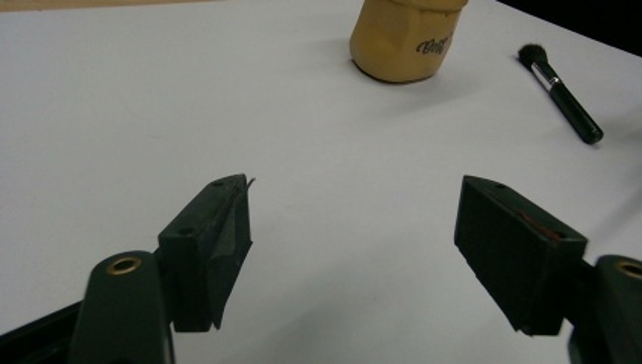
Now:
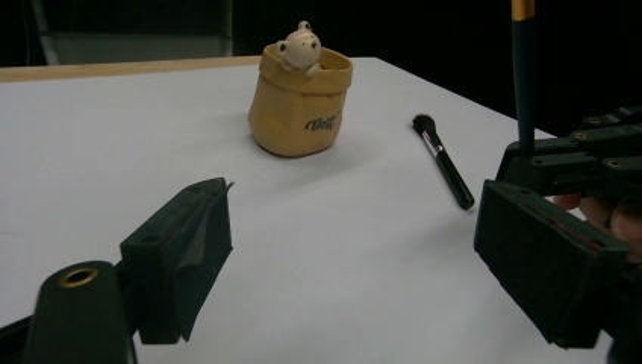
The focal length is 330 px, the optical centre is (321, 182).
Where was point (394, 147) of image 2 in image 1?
[500, 79]
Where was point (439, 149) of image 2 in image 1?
[555, 81]
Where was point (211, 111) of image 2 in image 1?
[306, 36]
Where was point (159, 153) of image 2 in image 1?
[267, 74]
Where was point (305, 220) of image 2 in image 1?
[420, 144]
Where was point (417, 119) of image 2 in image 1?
[524, 49]
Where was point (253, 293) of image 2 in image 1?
[383, 205]
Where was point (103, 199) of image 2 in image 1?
[227, 113]
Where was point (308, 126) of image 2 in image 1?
[419, 48]
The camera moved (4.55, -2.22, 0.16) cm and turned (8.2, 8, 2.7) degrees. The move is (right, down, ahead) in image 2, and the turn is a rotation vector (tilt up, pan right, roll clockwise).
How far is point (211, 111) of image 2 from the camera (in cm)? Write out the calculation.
Same point in image 1: (306, 36)
Lens distortion: small
With the camera's turn undone = (306, 36) rotated by (-8.2, -8, -2.7) degrees = (256, 89)
Shift in x = 256 − 211 = 45 px
Pixels from centre = 256 − 321 = -65 px
Depth = (focal length × move right − pixels from centre × move ahead) ÷ shift = (330 × 4.55 − (-65) × 0.16) ÷ 45 = (1501.5 − (-10.4)) ÷ 45 = 1511.9 ÷ 45 = 33.6 cm
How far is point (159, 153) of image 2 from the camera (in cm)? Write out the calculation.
Same point in image 1: (267, 74)
Lens distortion: small
With the camera's turn undone = (267, 74) rotated by (-8.2, -8, -2.7) degrees = (217, 125)
Shift in x = 217 − 159 = 58 px
Pixels from centre = 217 − 321 = -104 px
Depth = (focal length × move right − pixels from centre × move ahead) ÷ shift = (330 × 4.55 − (-104) × 0.16) ÷ 58 = (1501.5 − (-16.64)) ÷ 58 = 1518.14 ÷ 58 = 26.2 cm
